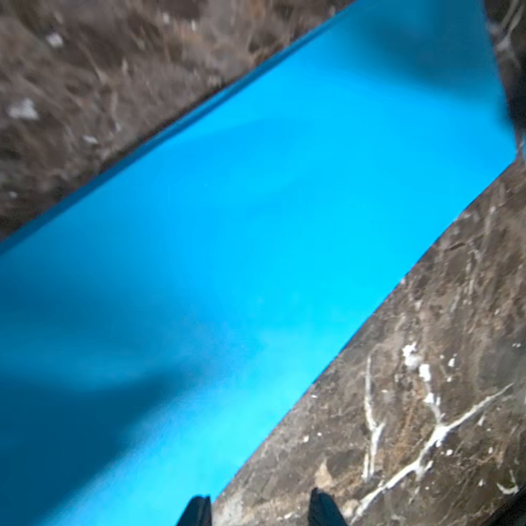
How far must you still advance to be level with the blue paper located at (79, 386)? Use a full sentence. The fingertips would come level with the blue paper located at (79, 386) after a forward move of 2.4 centimeters.
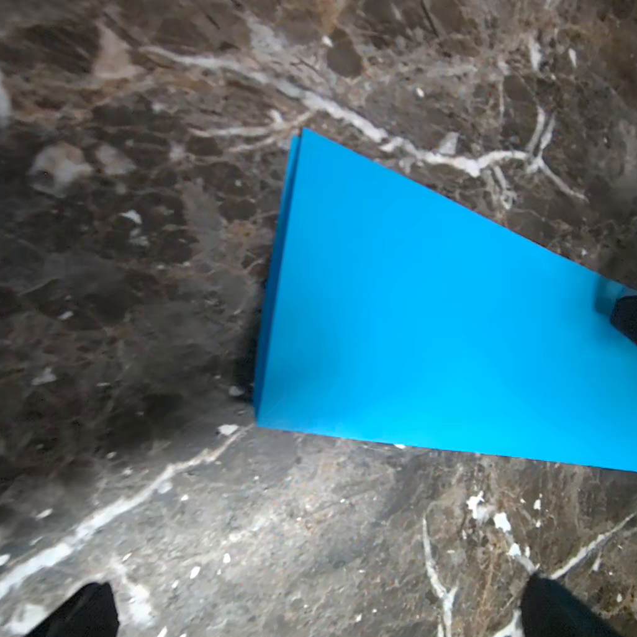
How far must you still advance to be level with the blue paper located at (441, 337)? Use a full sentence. The fingertips would come level with the blue paper located at (441, 337) after a forward move of 11.3 centimeters.
